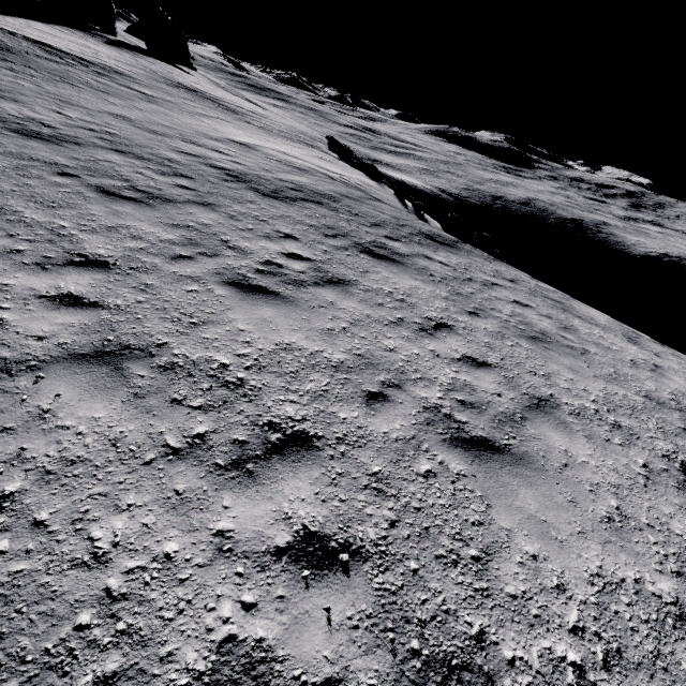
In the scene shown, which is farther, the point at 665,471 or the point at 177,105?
the point at 177,105

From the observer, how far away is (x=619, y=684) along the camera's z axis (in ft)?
8.32

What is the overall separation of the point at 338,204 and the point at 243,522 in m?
11.2

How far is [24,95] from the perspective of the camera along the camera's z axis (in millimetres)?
11469

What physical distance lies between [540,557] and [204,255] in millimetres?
6343

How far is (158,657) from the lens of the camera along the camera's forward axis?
200 centimetres

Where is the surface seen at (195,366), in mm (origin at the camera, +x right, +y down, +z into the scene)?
(-1691, 264, 3936)

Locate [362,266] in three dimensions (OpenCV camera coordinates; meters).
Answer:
(0.46, -1.76, 7.88)

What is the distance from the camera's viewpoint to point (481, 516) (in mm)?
3379

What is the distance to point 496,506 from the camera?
3521mm

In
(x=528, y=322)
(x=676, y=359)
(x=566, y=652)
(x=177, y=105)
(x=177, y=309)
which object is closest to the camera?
(x=566, y=652)

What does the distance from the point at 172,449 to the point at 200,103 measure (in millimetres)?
27616

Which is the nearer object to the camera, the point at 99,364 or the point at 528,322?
the point at 99,364

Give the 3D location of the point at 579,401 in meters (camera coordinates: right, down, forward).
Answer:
(3.93, 0.97, 5.70)

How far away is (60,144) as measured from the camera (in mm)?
8867

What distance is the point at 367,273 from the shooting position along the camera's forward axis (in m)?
7.59

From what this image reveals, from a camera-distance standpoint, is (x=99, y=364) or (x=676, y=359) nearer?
(x=99, y=364)

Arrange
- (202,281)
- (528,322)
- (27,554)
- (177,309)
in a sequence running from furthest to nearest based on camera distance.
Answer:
(528,322) → (202,281) → (177,309) → (27,554)

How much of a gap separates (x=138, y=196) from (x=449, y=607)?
8.88m

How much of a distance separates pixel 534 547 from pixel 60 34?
137 ft

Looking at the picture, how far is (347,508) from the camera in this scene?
3.06m

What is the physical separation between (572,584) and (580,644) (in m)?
0.47

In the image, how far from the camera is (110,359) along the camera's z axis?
12.0 feet
